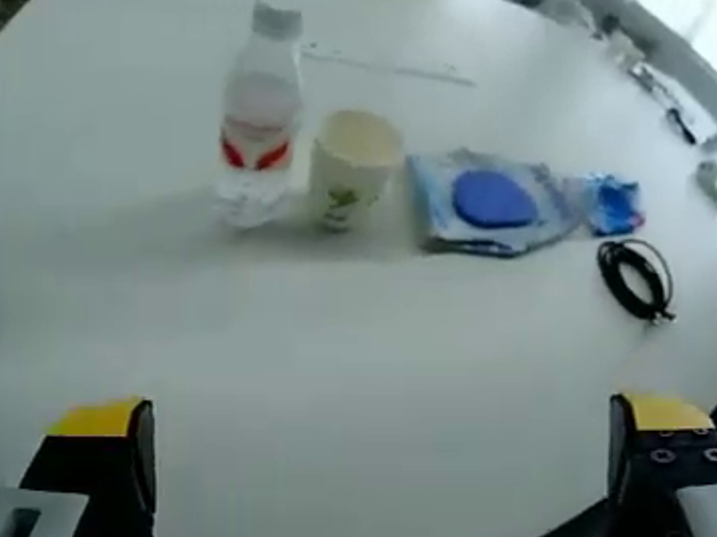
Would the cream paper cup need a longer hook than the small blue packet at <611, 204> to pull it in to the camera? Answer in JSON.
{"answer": "no"}

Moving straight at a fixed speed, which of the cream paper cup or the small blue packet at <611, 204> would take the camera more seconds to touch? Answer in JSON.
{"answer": "the small blue packet"}

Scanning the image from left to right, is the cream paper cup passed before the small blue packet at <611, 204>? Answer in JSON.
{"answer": "yes"}

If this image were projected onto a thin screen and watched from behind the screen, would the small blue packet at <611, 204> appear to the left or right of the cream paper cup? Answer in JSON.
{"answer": "left"}

